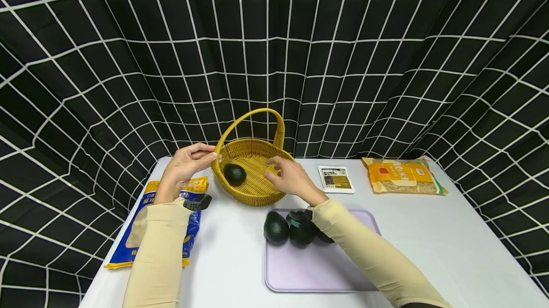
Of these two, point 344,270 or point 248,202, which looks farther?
point 248,202

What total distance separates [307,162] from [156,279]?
1.782ft

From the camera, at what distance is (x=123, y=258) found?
469 mm

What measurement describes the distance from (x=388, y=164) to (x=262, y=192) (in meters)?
0.428

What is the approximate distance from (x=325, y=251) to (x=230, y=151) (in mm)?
438

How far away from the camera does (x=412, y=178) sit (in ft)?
2.210

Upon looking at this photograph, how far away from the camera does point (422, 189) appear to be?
66.3 centimetres

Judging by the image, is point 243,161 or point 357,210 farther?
point 243,161

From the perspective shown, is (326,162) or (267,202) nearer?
(267,202)

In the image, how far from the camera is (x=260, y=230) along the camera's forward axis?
0.569 m

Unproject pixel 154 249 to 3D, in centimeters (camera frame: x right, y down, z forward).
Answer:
(-19.8, 17.5, 34.2)

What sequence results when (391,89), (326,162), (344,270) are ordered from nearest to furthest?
(344,270) → (391,89) → (326,162)

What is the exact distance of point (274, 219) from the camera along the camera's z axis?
1.790ft

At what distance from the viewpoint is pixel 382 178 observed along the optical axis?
67.4cm

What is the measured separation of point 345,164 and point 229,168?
39.6 cm

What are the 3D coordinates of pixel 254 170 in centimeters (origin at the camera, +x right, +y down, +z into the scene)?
(-6.7, 6.1, 70.8)

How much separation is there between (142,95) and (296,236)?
1.902 feet

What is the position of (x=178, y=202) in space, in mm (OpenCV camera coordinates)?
(-185, 105, 402)

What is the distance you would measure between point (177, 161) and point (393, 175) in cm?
62.7

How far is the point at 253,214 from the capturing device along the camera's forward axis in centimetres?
60.3

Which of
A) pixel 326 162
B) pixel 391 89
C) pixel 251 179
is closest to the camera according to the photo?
pixel 391 89

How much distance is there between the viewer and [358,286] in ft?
1.539

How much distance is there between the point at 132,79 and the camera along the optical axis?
1.738 ft
